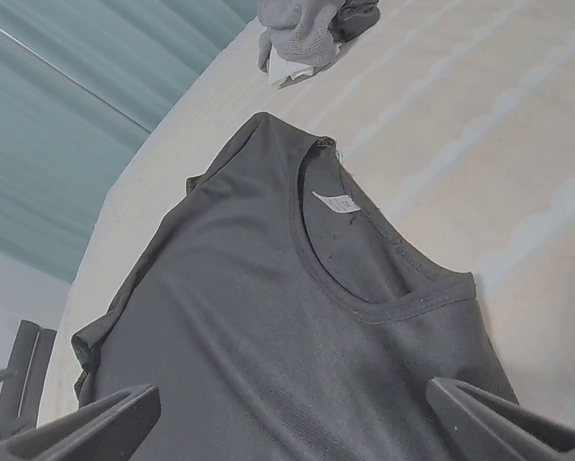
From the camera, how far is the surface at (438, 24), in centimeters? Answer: 24.1 centimeters
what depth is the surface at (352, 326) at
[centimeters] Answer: 16.3 centimeters
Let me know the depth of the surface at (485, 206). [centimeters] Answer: 14.5 centimeters
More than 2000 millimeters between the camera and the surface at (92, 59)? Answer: no
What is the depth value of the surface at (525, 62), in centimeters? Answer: 15.9 centimeters
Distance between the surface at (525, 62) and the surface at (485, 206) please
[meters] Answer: 0.123 meters
